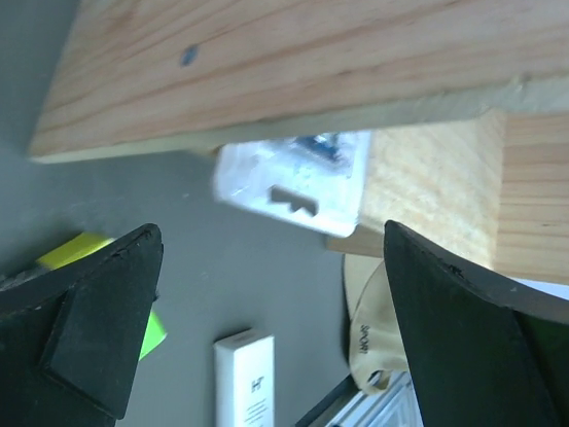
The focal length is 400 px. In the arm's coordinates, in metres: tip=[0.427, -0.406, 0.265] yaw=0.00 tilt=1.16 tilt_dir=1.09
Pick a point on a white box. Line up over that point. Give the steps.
White box: pixel (246, 354)
Spot straight below the gripper: (56, 222)
Error right in the image ≈ 0.179 m
Error up in the image ≈ -0.139 m
Image right, in the arm's axes = (cos(yaw), sin(yaw)) = (cos(0.00), sin(0.00)) = (1.000, 0.000)
Image up, in the arm's axes = (-sin(yaw), cos(yaw)) = (0.000, 1.000)
Move = error right × image right + error up × image up = 0.179 × (1.000, 0.000) + (-0.139) × (0.000, 1.000) = (0.179, -0.139) m
Target = tip + move = (0.427, -0.406) + (0.179, -0.139) = (0.606, -0.545) m
Distance to move = √(0.179² + (-0.139)²) = 0.227 m
Lined up already (within 0.02 m)? 0.227 ≥ 0.02, so no
